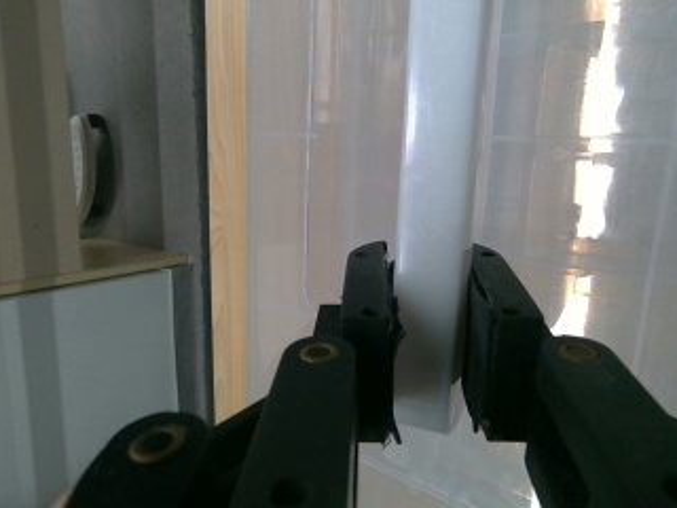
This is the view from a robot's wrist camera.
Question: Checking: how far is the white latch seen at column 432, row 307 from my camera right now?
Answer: About 92 millimetres.

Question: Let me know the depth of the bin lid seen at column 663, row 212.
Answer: About 235 millimetres.

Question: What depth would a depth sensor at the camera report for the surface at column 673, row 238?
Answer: About 233 millimetres.

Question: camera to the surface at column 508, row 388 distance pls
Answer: About 79 millimetres.

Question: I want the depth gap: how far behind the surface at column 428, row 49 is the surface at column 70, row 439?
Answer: About 1237 millimetres.

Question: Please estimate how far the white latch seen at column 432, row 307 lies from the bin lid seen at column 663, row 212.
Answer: About 215 millimetres.

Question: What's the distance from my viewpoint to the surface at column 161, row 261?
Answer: About 1477 millimetres.

